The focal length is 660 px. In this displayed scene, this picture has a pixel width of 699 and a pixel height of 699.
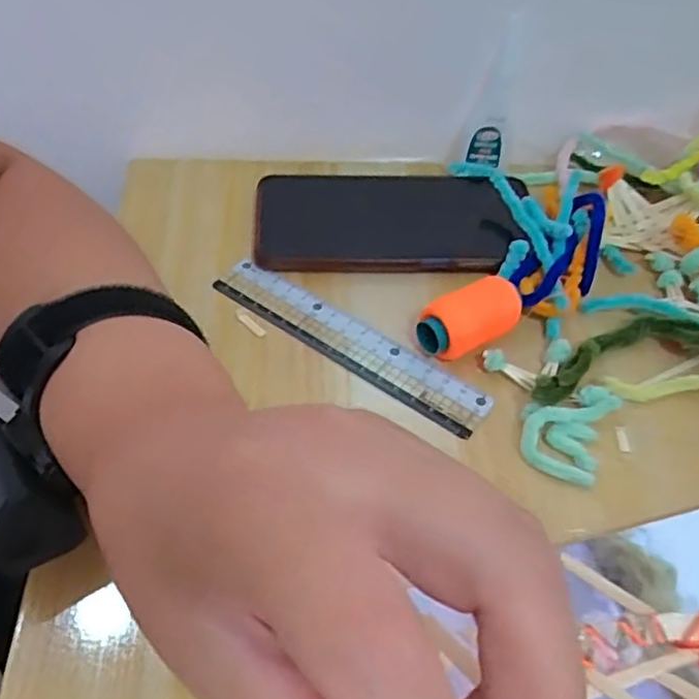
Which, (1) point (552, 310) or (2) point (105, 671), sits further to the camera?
(1) point (552, 310)

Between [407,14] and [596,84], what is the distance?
0.385 feet

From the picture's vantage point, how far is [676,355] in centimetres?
34.3

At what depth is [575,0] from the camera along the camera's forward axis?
286 millimetres

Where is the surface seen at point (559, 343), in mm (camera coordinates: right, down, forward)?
(106, -3, 338)

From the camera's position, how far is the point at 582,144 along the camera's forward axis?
44.0 cm

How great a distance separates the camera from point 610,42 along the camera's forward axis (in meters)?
0.339

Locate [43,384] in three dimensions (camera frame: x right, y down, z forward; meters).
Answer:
(-0.104, 0.012, 0.218)

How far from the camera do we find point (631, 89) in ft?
1.322

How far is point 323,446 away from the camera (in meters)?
0.124

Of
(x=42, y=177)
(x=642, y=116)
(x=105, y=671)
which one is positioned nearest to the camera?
(x=105, y=671)

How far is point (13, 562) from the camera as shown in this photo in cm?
22.7

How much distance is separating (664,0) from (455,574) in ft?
0.953

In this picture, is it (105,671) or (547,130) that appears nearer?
(105,671)

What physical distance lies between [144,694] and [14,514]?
0.079 metres

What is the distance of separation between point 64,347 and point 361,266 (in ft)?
0.608

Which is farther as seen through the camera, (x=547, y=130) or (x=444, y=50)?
(x=547, y=130)

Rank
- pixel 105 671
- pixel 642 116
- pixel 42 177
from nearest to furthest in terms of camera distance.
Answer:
pixel 105 671, pixel 42 177, pixel 642 116

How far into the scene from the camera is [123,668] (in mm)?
225

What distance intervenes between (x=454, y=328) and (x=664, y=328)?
0.367 feet

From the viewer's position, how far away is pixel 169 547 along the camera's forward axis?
131 mm

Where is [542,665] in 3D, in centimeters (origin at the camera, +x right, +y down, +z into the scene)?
(3.1, 5.2, 10.6)

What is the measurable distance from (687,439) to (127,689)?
0.870 ft
